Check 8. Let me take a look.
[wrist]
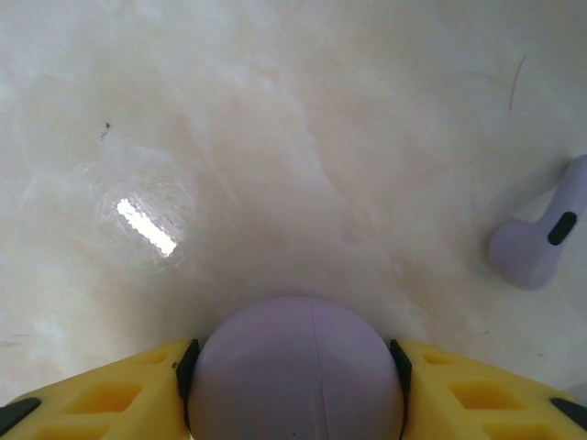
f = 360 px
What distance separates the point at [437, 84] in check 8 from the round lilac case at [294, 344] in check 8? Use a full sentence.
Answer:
As the crow flies, the point at [437, 84] in check 8 to the round lilac case at [294, 344] in check 8 is 0.065 meters.
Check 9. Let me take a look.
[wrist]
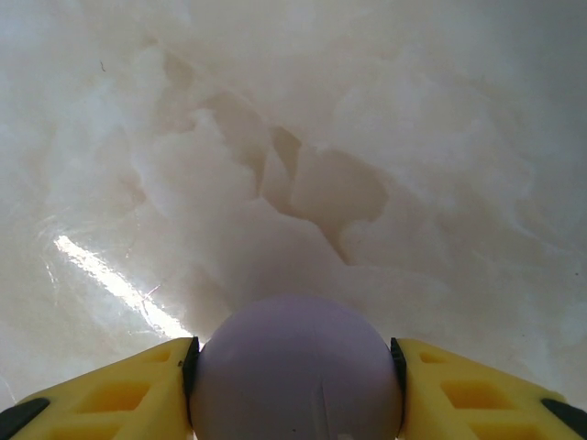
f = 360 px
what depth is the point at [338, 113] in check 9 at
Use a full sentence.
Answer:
The point at [338, 113] in check 9 appears at a camera distance of 0.103 meters.
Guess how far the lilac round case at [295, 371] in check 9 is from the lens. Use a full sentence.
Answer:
Looking through the camera, the lilac round case at [295, 371] in check 9 is about 0.075 meters away.
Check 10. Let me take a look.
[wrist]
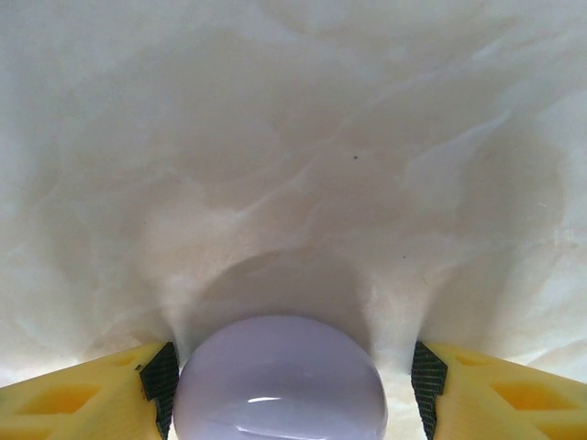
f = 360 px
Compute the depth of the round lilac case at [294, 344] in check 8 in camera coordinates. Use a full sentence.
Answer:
The round lilac case at [294, 344] in check 8 sits 0.075 meters from the camera.
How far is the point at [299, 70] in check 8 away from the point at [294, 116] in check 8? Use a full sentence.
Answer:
From the point at [299, 70] in check 8 to the point at [294, 116] in check 8 it is 0.010 meters.
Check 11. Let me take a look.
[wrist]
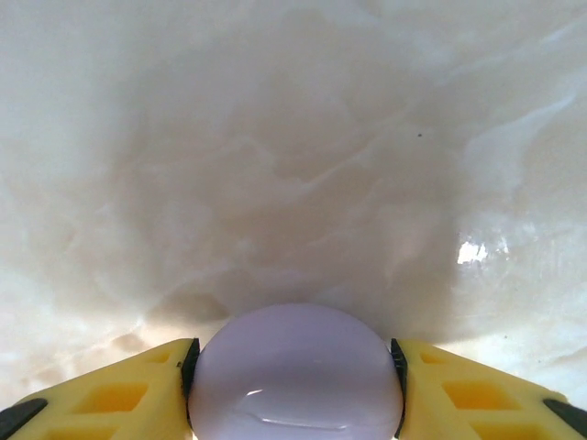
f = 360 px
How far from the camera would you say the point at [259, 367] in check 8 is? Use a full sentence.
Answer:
The depth of the point at [259, 367] in check 8 is 0.075 meters.
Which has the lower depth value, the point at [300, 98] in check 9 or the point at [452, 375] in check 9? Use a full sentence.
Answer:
Of the two, the point at [300, 98] in check 9 and the point at [452, 375] in check 9, the one nearest the camera is the point at [452, 375] in check 9.
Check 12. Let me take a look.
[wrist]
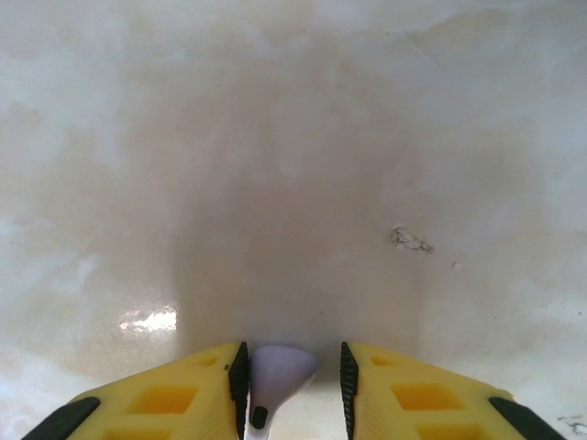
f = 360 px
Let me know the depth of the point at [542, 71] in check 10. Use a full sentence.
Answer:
The image puts the point at [542, 71] in check 10 at a depth of 0.063 meters.
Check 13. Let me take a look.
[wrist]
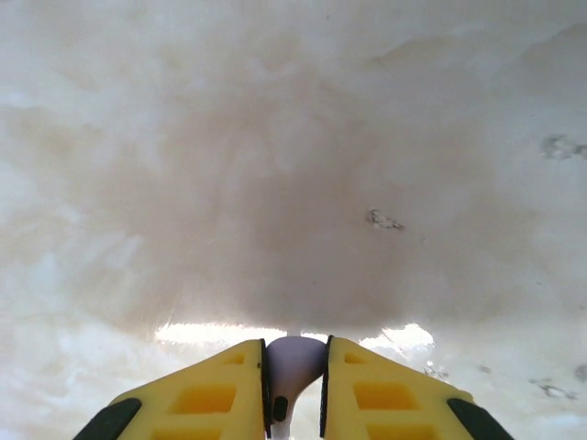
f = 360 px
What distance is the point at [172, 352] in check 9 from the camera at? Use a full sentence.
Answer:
The point at [172, 352] in check 9 appears at a camera distance of 0.082 meters.
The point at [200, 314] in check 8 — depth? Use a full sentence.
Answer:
The distance between the camera and the point at [200, 314] in check 8 comes out to 0.091 meters.
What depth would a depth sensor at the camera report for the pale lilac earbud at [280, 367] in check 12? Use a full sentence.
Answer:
The pale lilac earbud at [280, 367] in check 12 lies at roughly 0.089 meters from the camera.
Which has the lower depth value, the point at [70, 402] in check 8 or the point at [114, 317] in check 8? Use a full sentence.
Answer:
Of the point at [70, 402] in check 8 and the point at [114, 317] in check 8, the one in front from the camera's view is the point at [70, 402] in check 8.
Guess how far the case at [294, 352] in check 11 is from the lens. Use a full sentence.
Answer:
The estimated depth of the case at [294, 352] in check 11 from the camera is 0.075 meters.
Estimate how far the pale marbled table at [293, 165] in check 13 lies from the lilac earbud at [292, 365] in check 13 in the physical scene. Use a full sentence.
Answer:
In the real scene, the lilac earbud at [292, 365] in check 13 and the pale marbled table at [293, 165] in check 13 are separated by 0.054 meters, point to point.
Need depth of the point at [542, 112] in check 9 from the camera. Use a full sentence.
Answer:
From where the picture was taken, the point at [542, 112] in check 9 is about 0.104 meters away.
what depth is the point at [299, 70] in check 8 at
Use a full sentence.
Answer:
The point at [299, 70] in check 8 is at a depth of 0.080 meters.
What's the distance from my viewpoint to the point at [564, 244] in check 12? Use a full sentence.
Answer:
The estimated depth of the point at [564, 244] in check 12 from the camera is 0.087 meters.
